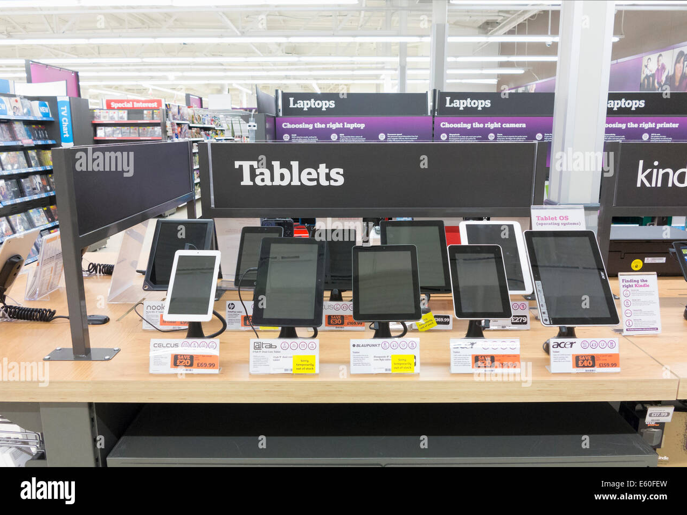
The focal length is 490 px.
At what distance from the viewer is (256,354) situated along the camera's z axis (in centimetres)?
141

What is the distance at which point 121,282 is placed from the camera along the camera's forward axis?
217 centimetres

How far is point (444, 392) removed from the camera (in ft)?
4.51

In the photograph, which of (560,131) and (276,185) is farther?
(560,131)

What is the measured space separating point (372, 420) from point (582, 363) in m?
0.68

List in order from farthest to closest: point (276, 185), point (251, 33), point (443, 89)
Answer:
point (251, 33) → point (443, 89) → point (276, 185)

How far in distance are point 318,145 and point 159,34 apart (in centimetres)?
907

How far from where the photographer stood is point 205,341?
1420 millimetres

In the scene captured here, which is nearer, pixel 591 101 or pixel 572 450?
pixel 572 450

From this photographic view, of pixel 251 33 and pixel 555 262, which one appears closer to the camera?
pixel 555 262

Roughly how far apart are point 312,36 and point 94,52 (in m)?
10.7

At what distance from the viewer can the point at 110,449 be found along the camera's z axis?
1.48m

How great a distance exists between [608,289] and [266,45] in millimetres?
16302

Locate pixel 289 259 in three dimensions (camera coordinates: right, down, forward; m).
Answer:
(-0.18, 0.01, 1.64)

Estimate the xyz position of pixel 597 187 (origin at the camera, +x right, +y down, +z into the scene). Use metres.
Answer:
(1.28, -0.35, 2.49)

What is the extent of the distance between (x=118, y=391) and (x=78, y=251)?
1.38ft

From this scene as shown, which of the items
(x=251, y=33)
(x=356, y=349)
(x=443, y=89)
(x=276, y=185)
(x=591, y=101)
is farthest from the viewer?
(x=251, y=33)

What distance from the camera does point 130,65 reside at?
1337cm

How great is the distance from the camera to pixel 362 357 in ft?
4.62

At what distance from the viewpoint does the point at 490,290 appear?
1569mm

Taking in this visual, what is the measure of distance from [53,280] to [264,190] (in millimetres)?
1083

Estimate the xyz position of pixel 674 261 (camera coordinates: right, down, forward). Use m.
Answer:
(1.53, 0.02, 2.28)

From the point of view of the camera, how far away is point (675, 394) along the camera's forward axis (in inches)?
54.6
